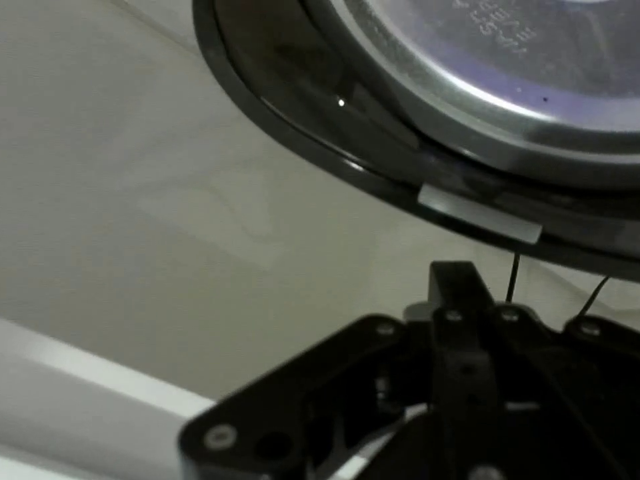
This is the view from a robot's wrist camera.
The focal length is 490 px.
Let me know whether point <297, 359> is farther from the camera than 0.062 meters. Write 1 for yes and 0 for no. 1
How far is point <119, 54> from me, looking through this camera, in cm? 55.9 centimeters
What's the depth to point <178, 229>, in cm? 54.0 centimeters
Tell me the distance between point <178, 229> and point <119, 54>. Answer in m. 0.205 meters
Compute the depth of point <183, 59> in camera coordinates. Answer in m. 0.587 meters
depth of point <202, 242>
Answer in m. 0.545 meters
